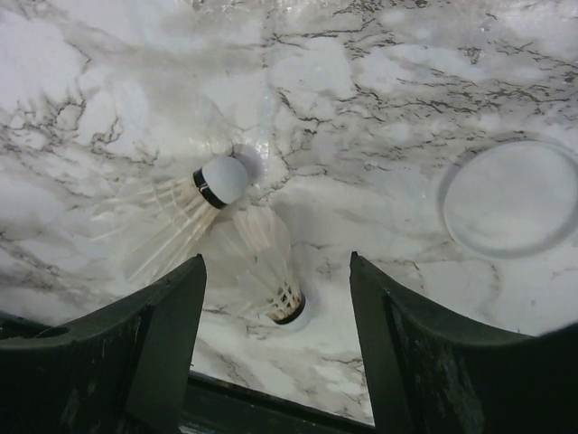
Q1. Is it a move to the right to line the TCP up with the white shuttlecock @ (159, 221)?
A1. Nope

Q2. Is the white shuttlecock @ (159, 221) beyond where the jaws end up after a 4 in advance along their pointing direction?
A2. Nope

